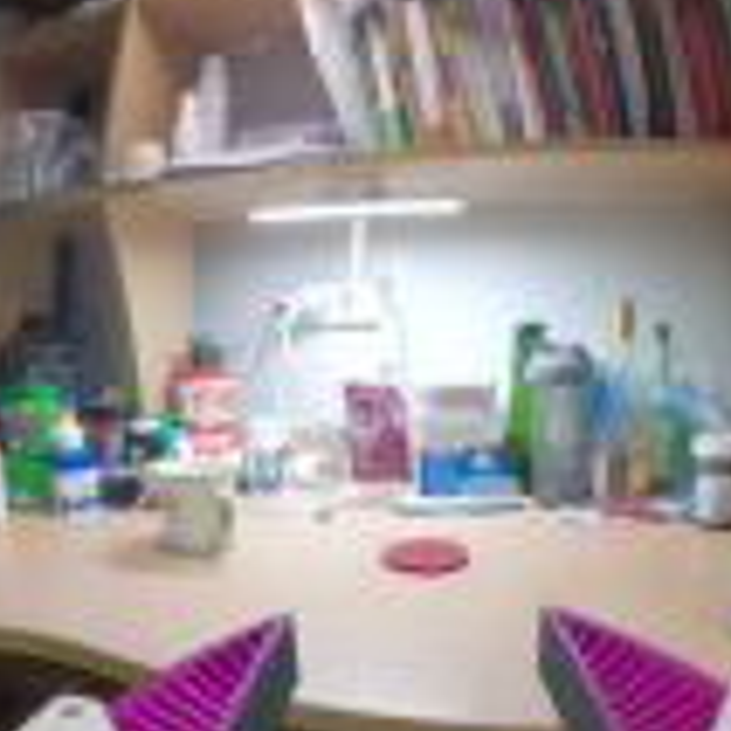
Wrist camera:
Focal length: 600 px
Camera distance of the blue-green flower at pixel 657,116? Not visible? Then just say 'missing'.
missing

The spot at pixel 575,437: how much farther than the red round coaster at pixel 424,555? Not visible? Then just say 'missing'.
14.6 centimetres more distance.

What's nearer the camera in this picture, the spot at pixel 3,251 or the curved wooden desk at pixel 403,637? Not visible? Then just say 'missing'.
That's the curved wooden desk at pixel 403,637.

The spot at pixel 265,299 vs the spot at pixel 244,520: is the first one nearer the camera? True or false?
False.

